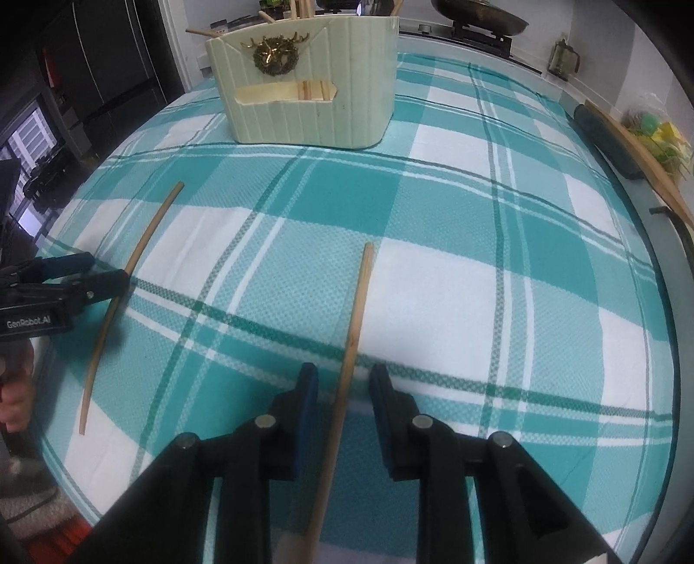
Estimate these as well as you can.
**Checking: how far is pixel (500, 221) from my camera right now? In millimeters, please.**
168 mm

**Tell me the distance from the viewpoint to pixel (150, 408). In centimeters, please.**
11.6 cm

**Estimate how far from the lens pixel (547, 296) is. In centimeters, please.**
13.9 cm

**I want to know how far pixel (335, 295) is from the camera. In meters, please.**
0.146 m

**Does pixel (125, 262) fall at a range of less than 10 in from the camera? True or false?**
true

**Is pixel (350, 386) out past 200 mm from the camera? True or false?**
false

